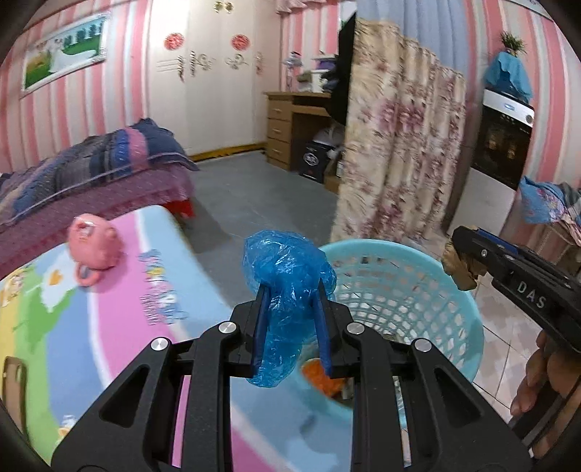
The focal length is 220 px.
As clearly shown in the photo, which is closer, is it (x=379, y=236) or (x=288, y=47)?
(x=379, y=236)

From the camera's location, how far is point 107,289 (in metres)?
0.215

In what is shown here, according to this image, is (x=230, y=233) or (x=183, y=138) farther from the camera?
(x=183, y=138)

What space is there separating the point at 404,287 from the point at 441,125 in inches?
33.73

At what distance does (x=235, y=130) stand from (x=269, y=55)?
1059 millimetres

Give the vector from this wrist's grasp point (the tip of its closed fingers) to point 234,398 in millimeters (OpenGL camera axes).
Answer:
(-47, -104, -13)

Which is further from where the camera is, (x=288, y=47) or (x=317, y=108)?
(x=288, y=47)

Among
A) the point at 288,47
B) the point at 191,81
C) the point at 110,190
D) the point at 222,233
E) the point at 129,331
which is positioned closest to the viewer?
the point at 129,331

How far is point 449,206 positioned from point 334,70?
1.217 m

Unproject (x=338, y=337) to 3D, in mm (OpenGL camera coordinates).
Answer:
(17, -38, -72)

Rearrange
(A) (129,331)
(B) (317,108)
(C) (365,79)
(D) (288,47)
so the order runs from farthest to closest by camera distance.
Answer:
(D) (288,47) > (B) (317,108) > (C) (365,79) > (A) (129,331)

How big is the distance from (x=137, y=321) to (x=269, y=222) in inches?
43.91

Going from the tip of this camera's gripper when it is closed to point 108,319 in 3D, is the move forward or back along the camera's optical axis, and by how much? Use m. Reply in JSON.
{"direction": "forward", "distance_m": 0.050}

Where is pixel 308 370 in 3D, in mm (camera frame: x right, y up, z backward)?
(29, -230, -320)

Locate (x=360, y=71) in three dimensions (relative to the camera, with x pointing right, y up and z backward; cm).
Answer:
(20.0, 45.7, -50.0)

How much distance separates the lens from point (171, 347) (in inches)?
2.45

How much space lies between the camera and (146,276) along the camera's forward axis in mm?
244

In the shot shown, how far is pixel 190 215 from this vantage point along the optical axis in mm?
1061

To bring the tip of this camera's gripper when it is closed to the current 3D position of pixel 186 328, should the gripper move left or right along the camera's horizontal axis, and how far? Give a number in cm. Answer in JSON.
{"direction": "left", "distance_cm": 10.6}

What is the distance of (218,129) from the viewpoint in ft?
7.391

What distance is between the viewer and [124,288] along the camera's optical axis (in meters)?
0.222

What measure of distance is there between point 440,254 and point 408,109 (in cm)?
88.0

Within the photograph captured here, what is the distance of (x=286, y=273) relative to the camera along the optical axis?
109 mm

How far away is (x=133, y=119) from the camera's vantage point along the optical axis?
6.518 ft

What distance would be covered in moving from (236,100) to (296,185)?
1369 mm

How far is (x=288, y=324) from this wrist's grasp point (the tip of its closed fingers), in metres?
0.027

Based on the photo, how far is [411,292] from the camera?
1.002 ft
